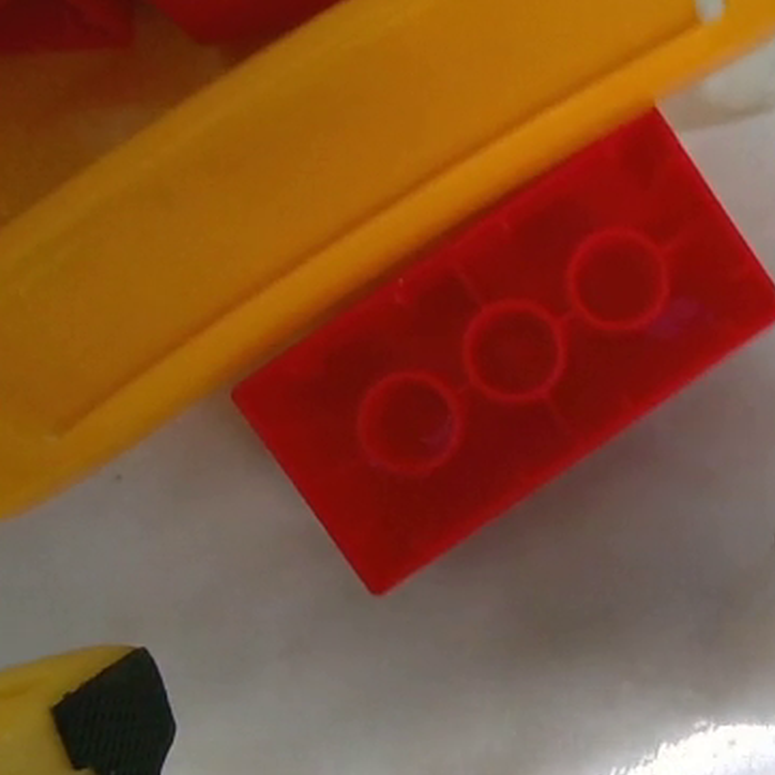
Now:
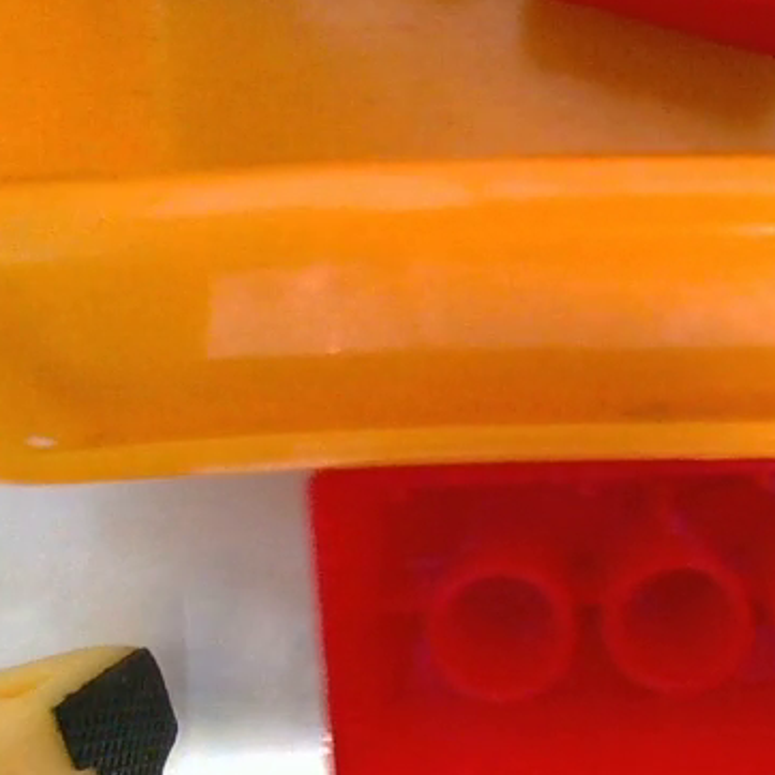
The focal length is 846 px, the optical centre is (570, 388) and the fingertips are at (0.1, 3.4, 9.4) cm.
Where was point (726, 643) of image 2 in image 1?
[554, 342]
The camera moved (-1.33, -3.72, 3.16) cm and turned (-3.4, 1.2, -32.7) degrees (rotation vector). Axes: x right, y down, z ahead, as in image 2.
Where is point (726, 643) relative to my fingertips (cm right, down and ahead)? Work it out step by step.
In image 1: (554, 342)
Lens distortion: small
Without the rotation = (554, 342) rotated by (3.4, -1.2, 32.7) degrees = (579, 288)
Shift in y = 288 − 643 = -355 px
Pixels from centre = 288 − 388 = -100 px
Depth = (focal length × move down − pixels from centre × move ahead) / shift = (846 × (-3.72) − (-100) × 3.16) / (-355) = (-3147.12 − (-316)) / (-355) = -2831.12 / (-355) = 8.0 cm
Right of the camera = (x − centre x) × depth / focal length = (726 − 570) × 8.0 / 846 = 1.5 cm
Down from the camera = (y − centre y) × depth / focal length = (643 − 388) × 8.0 / 846 = 2.4 cm
From the fingertips = (right, down, depth) − fingertips = (1.5, 2.4, 8.0) − (0.1, 3.4, 9.4) = (1.4, -1.0, -1.4) cm
Between the fingers? maybe
